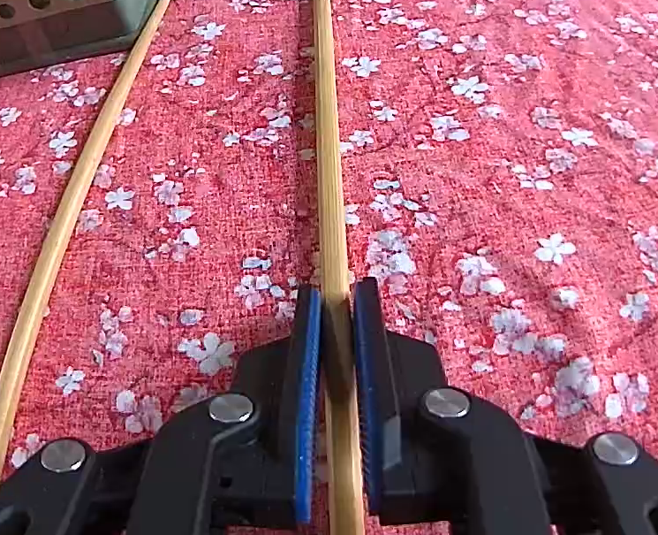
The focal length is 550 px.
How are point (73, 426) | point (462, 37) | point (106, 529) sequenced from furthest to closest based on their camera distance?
point (462, 37) > point (73, 426) > point (106, 529)

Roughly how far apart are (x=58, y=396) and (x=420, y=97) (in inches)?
5.62

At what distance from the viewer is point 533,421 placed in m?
0.116

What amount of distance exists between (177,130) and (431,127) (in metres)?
0.084

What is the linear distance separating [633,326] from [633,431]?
28mm

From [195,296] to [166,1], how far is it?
14.6 centimetres

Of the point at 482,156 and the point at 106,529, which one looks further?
the point at 482,156

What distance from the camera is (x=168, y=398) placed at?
0.129 meters

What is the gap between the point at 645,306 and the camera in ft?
0.408

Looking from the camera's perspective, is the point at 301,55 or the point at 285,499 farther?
the point at 301,55

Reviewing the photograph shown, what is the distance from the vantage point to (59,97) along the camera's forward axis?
19.3 cm

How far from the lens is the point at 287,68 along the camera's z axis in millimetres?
185

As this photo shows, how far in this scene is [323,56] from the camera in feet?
0.591

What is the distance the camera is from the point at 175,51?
7.81 inches

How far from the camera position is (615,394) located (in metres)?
0.116

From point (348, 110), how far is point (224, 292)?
7.3 centimetres

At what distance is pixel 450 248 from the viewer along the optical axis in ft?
0.463

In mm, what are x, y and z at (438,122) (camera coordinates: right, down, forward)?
(34, -45, 164)

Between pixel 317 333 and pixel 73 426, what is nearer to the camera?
pixel 317 333

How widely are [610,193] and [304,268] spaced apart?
0.090 m

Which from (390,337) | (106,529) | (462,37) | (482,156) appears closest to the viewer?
(106,529)

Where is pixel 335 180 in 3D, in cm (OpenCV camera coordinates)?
(0.2, -2.4, 15.2)

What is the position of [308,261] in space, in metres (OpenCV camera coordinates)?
(-0.005, -0.002, 0.144)
